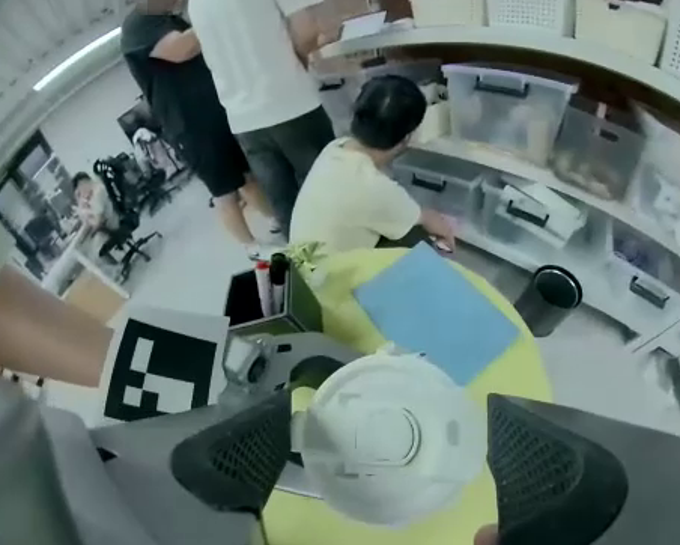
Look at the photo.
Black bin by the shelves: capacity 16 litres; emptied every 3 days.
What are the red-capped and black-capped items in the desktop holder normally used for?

They look like markers, which are used for writing or drawing.

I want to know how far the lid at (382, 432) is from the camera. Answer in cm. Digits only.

8.7

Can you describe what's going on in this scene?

A gripper is over a yellow round table with a round white object between its jaws, next to a blue sheet and a pen holder. Behind it, one person is low down facing storage shelves while two others stand nearby. Another person sits in the office area farther back on the left.

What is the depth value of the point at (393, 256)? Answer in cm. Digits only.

41.0

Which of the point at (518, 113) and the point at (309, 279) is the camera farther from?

point at (518, 113)

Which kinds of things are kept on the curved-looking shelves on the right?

Clear plastic bins and white baskets

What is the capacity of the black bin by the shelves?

16 litres

